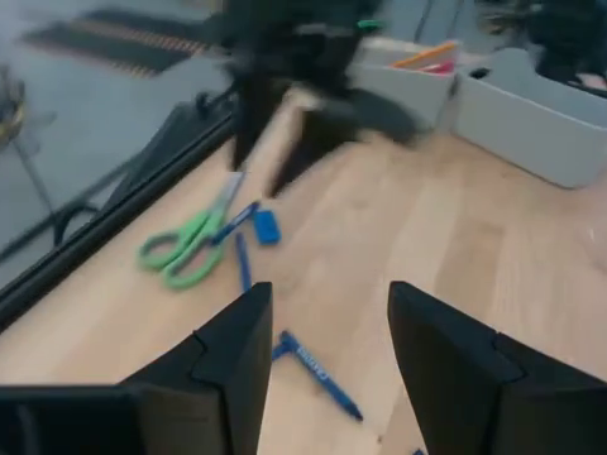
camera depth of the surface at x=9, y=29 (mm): 3272
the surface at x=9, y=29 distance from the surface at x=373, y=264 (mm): 4139
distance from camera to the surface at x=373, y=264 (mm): 385
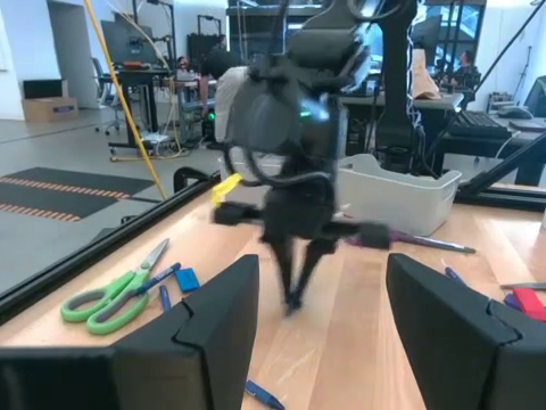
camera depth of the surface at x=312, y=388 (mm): 289
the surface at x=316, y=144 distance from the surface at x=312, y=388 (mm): 202
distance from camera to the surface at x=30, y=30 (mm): 5420
